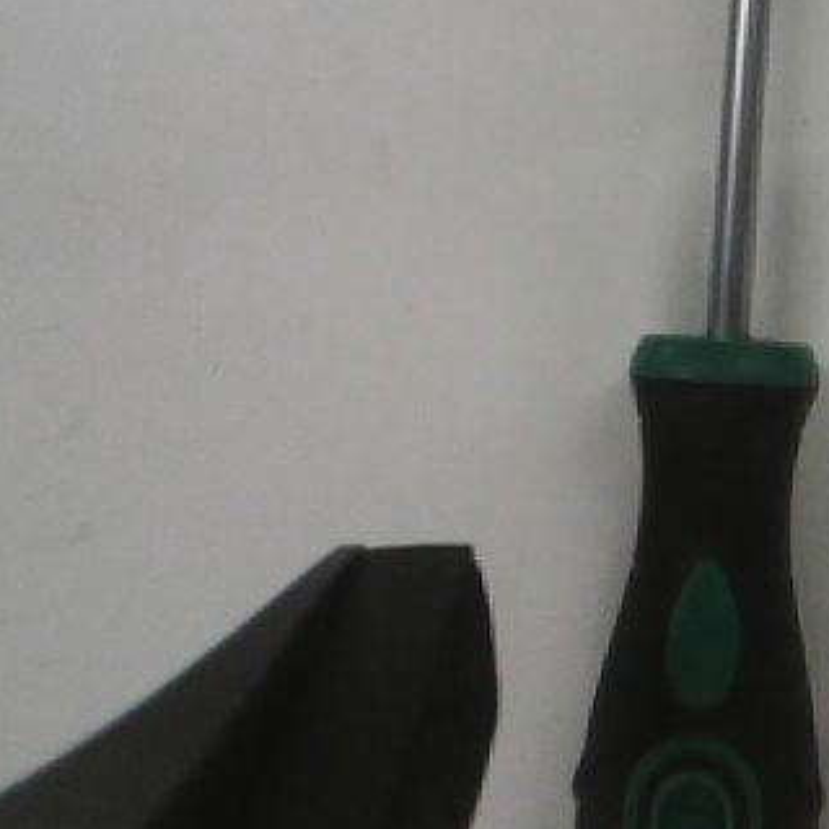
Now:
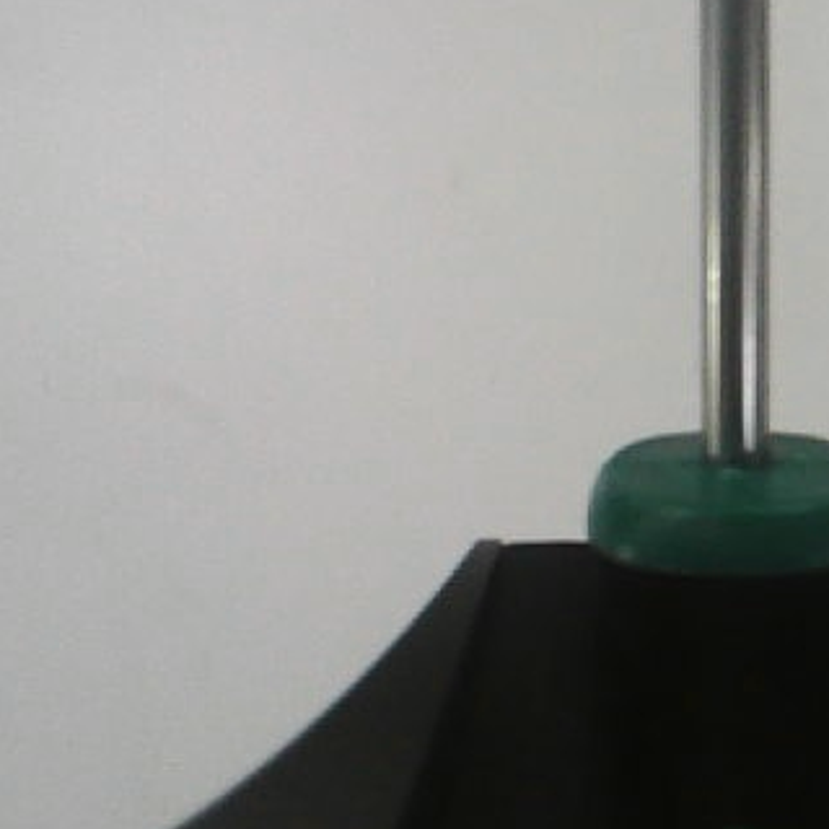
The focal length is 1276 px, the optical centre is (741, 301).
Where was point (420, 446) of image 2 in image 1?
out of view
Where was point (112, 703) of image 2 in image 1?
[263, 227]
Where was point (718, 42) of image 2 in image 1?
moved
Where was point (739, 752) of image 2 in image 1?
moved
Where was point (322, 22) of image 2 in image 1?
out of view
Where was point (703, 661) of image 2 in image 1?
moved
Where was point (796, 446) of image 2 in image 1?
on the gripper
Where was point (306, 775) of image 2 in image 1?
on the gripper
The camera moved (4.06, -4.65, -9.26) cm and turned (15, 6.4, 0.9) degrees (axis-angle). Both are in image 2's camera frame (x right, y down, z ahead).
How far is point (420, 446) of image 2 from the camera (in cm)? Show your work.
Same point in image 1: out of view, so can't triangulate
Depth by eye ≈ 29.3 cm
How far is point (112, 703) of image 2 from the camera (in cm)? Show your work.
Same point in image 1: (263, 227)
Lens distortion: small
Without the rotation = (263, 227) rotated by (-15, -6.4, -0.9) degrees = (81, 579)
Parallax in y = 579 − 703 = -124 px
Pixels from centre = 579 − 301 = 278 px
Depth = (focal length × move down − pixels from centre × move ahead) / parallax = (1276 × (-4.65) − 278 × (-9.26)) / (-124) = (-5933.4 − (-2574.28)) / (-124) = -3359.12 / (-124) = 27.1 cm
